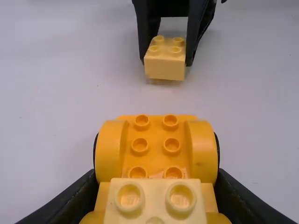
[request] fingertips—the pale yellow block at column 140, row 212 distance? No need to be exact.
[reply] I'd put it at 4 cm.
